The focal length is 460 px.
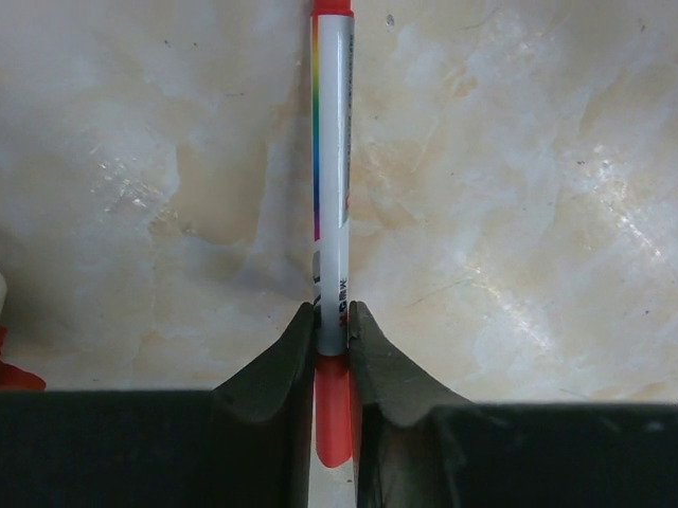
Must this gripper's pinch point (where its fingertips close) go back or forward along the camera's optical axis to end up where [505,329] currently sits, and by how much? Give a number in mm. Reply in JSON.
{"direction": "forward", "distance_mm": 35}

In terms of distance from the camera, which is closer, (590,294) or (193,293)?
(193,293)

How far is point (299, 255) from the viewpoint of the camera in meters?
0.148

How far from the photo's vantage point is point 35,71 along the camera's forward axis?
10.8cm

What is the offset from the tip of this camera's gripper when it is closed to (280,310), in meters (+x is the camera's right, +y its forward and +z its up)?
(-0.018, 0.008, 0.000)

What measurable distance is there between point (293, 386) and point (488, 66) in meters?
0.105

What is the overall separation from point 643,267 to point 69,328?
21.3 centimetres

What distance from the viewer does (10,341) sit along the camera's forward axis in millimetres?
142

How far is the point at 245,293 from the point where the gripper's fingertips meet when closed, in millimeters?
30

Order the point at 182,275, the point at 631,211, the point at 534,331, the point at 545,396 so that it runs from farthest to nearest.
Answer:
the point at 545,396 → the point at 534,331 → the point at 631,211 → the point at 182,275

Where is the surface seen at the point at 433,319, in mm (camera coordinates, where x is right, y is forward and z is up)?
(36, 173, -25)

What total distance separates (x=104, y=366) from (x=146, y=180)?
2.74 inches

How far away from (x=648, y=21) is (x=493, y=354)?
0.126 meters

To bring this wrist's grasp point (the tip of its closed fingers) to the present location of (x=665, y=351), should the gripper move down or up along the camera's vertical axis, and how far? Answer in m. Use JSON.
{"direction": "down", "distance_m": 0.027}

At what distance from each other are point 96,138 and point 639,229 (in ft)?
0.611

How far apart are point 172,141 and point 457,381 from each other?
0.476ft

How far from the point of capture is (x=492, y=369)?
19.5 centimetres

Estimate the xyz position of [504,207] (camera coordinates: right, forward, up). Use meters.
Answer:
(0.056, 0.155, 0.016)

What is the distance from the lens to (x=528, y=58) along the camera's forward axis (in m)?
0.132

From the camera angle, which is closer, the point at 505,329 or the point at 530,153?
the point at 530,153

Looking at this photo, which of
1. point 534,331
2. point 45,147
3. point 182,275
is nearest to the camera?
point 45,147

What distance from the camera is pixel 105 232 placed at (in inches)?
5.16

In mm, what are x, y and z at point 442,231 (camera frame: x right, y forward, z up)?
(35, 155, 8)

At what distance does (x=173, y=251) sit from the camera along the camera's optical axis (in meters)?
0.138

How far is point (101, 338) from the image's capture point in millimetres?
148

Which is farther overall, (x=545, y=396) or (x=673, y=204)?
(x=545, y=396)

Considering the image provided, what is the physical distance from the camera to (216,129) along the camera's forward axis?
12.4 cm
